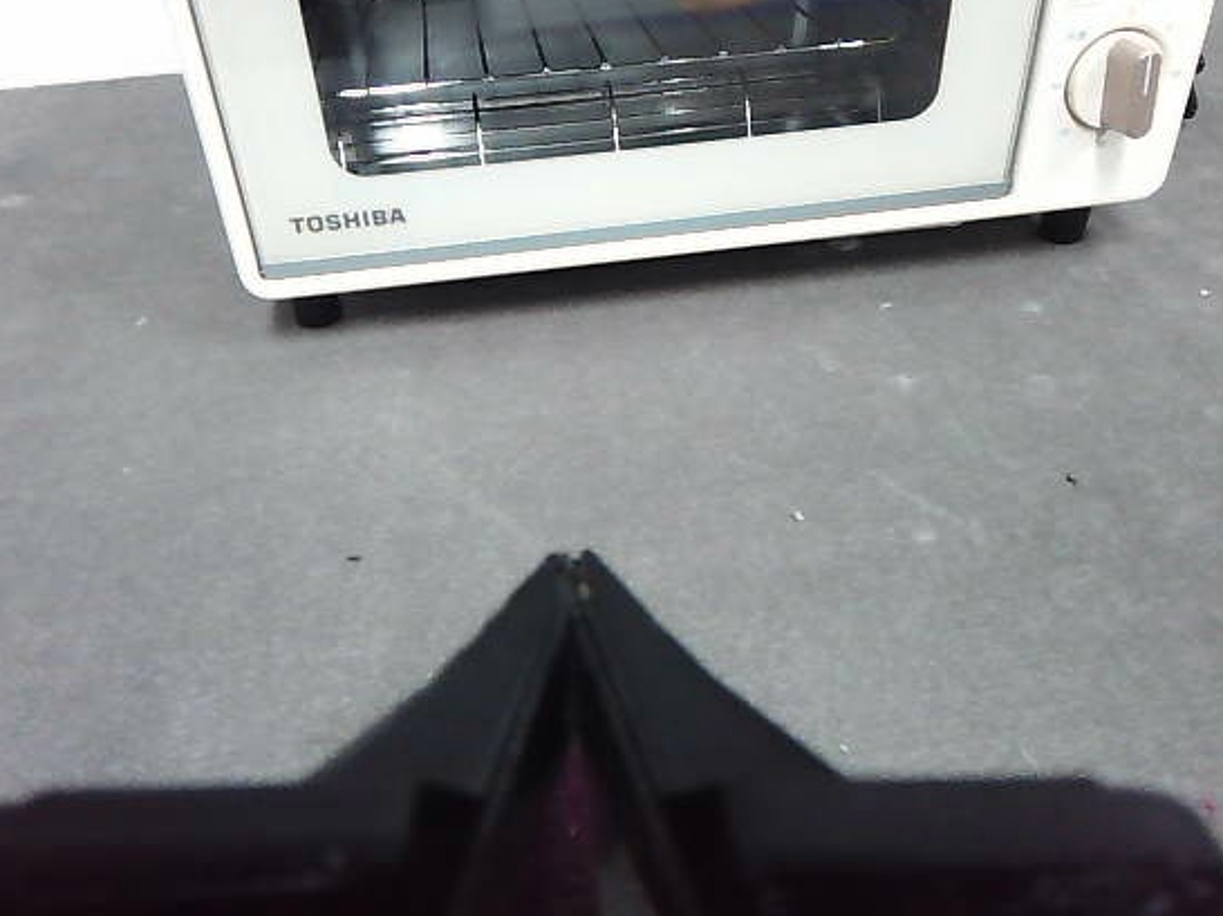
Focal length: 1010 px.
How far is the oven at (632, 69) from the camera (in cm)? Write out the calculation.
Physical size: about 36.0 cm
Edges: (187, 69), (1195, 69)
Size in the image = 1195 - 187 = 1008 px
Distance from the camera = focal length * physical size / size in the image = 1010 * 36.0 / 1008 = 36.1 cm
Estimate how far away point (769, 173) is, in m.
0.389
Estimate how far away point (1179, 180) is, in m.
0.482
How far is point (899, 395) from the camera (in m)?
0.355
